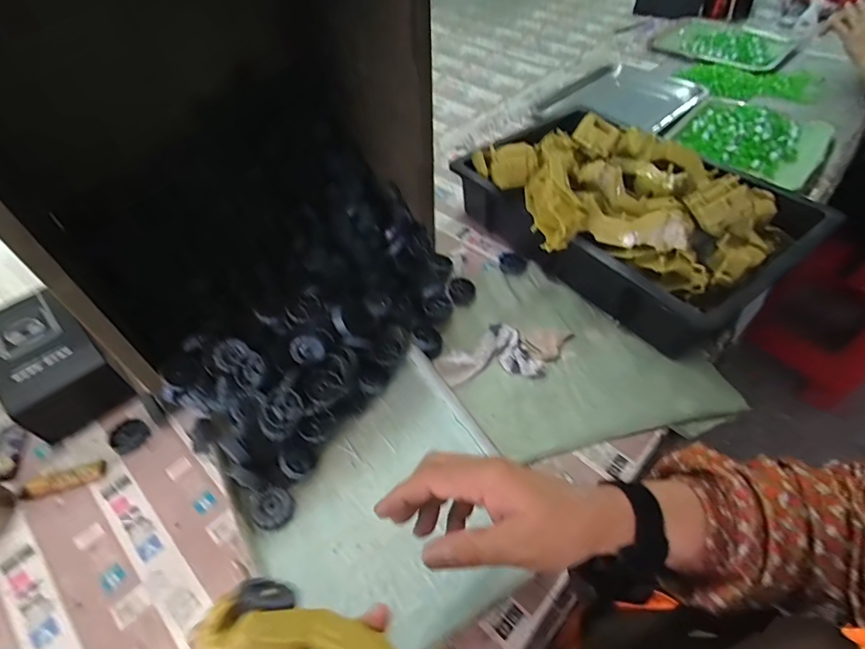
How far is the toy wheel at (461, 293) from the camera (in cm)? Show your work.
Edges: (461, 277), (461, 306)
Actual size: about 4.2 cm
Size in the image = 306 - 277 = 29 px
Focal length: about 440 px
Distance = focal length * actual size / size in the image = 440 * 4.2 / 29 = 63.7 cm
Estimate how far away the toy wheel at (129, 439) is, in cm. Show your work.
Edges: (110, 447), (147, 425)
Actual size: about 4.9 cm
Size in the image = sqrt((147 - 110)^2 + (447 - 425)^2) = 43 px
Distance = focal length * actual size / size in the image = 440 * 4.9 / 43 = 50.1 cm
